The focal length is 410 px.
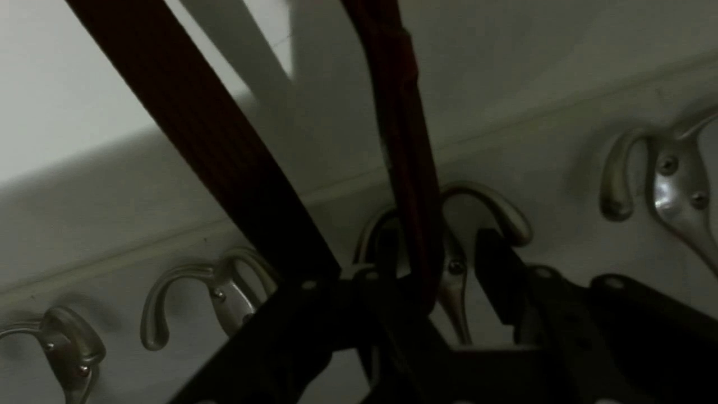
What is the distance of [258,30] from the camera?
0.567 feet

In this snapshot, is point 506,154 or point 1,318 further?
point 1,318

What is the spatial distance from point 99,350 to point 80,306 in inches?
1.10

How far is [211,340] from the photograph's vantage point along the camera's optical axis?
0.196 metres

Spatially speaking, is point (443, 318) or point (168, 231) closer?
point (443, 318)

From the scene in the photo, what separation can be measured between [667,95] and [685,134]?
0.016 meters

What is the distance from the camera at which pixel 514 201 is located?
16.6 centimetres

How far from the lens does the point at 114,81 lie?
0.184m

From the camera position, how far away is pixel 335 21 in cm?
17.0

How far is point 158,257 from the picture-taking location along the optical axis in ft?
0.610

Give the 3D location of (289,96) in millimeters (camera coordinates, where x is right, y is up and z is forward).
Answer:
(-32, 47, 179)

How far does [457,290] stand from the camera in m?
0.171

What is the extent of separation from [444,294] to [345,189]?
2.39 inches

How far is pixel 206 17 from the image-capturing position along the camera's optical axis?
173mm

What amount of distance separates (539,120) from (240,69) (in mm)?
127

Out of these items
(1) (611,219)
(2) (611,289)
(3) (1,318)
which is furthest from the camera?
(3) (1,318)

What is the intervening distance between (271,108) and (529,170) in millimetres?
111

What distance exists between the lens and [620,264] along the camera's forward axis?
0.560ft

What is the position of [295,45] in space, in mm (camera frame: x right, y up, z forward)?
(-28, 67, 173)

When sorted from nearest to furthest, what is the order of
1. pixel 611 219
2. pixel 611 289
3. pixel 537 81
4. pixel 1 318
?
1. pixel 611 289
2. pixel 611 219
3. pixel 537 81
4. pixel 1 318

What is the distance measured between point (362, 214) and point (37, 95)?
6.27 inches

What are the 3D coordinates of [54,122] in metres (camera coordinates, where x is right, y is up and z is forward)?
(-0.143, 0.038, 0.192)
